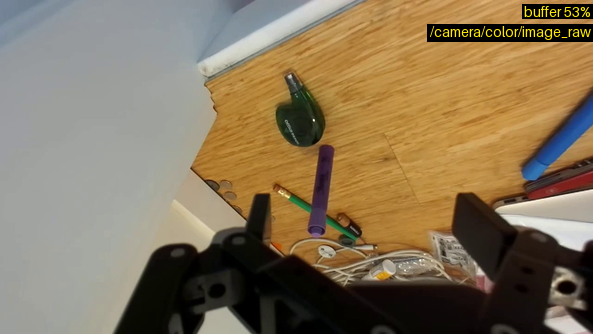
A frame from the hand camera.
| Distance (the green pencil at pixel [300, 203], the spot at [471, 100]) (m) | 0.24 |
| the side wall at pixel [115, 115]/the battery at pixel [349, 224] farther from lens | battery |
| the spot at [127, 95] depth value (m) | 0.29 |
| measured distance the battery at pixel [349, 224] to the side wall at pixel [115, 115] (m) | 0.33 |
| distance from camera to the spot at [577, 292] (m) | 0.11 |
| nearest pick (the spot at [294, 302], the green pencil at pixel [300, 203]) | spot at [294, 302] |
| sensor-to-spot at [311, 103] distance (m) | 0.35 |
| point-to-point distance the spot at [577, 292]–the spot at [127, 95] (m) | 0.31 |
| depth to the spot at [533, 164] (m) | 0.37 |
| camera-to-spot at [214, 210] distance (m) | 0.48 |
